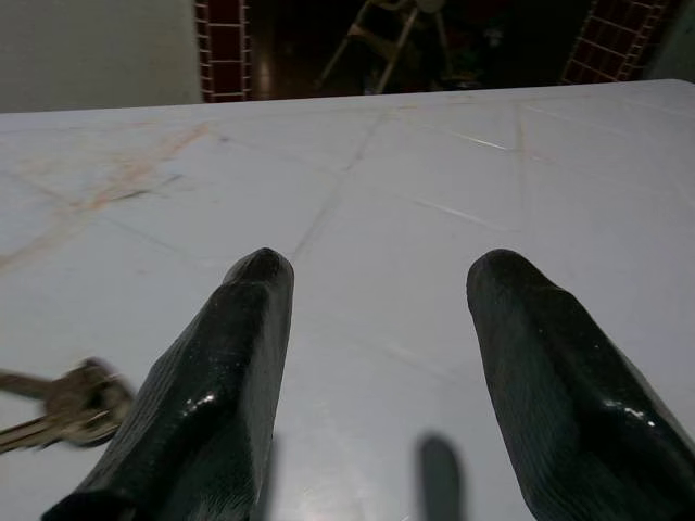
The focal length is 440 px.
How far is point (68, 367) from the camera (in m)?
0.15
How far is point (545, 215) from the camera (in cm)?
28.0
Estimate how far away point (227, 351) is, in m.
0.06
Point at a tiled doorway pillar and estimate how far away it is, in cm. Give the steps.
Location: (220, 18)
Edge pixels: (199, 51), (250, 50)
Size in the image = sqrt((250 - 199)**2 + (51 - 50)**2) = 51 px
Actual size ~ 7.4 cm
Distance from the camera = focal length * actual size / size in the image = 440 * 7.4 / 51 = 63.8 cm
